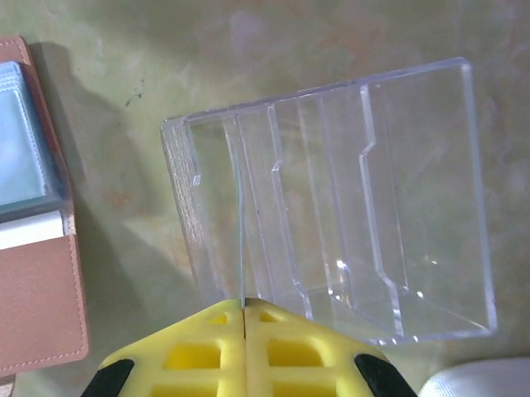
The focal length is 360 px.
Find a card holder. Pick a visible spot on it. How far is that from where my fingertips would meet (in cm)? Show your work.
Where the fingertips would meet: pixel (243, 316), depth ≈ 9.3 cm
Card holder: pixel (11, 309), depth ≈ 17.4 cm
Ahead = object depth - fingertip depth = 17.4 - 9.3 = 8.1 cm
Right of the fingertips ≈ -11.2 cm
Down from the fingertips ≈ 2.9 cm
Total distance = √(ahead² + right² + down²) = √(8.1² + (-11.2)² + 2.9²) = 14.1 cm
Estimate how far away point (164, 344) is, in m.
0.069
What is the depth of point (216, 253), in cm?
19.2
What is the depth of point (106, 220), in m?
0.189
